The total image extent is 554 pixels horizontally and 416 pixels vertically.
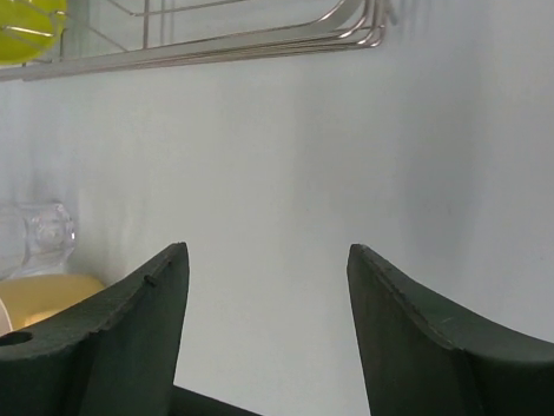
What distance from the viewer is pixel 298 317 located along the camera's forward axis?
33.5 cm

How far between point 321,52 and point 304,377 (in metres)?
0.231

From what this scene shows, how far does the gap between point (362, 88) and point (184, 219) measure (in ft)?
0.591

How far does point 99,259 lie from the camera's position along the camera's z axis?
441 millimetres

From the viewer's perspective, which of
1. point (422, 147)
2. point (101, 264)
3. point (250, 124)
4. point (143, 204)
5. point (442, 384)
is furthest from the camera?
point (101, 264)

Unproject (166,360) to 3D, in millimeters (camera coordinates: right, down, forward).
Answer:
(-29, 39, 119)

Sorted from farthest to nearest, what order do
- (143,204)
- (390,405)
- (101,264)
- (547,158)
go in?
(101,264), (143,204), (547,158), (390,405)

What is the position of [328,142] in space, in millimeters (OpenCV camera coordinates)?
(35, -45, 315)

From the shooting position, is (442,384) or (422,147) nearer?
(442,384)

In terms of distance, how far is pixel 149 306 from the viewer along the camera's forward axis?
4.06 inches

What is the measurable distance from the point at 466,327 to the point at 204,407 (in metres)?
0.350

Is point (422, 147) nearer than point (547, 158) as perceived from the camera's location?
No

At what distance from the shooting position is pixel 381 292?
0.107 m

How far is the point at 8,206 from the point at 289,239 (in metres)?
0.263

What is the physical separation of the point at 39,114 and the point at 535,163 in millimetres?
457

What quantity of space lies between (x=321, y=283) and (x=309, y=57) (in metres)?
0.157

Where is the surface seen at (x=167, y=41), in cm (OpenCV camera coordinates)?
(-9.1, -13.8, 37.9)

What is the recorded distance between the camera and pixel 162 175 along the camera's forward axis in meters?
0.394

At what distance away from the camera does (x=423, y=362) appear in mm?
78

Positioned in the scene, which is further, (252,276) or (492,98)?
(252,276)

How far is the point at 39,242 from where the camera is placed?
0.423 metres

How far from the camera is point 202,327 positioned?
382mm

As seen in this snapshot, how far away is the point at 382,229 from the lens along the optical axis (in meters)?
0.298
